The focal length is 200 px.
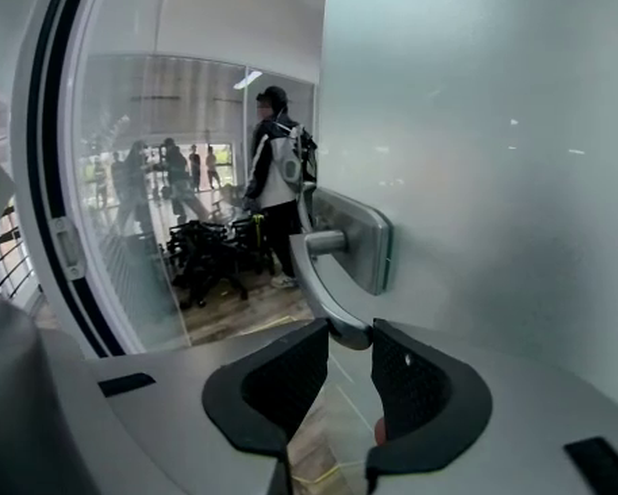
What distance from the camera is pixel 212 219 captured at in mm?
2809

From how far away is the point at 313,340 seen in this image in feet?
0.320

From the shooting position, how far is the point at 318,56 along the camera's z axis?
2523 mm

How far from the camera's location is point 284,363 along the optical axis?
83mm

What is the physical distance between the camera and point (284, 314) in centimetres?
180.9

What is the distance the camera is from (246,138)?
269.1 centimetres
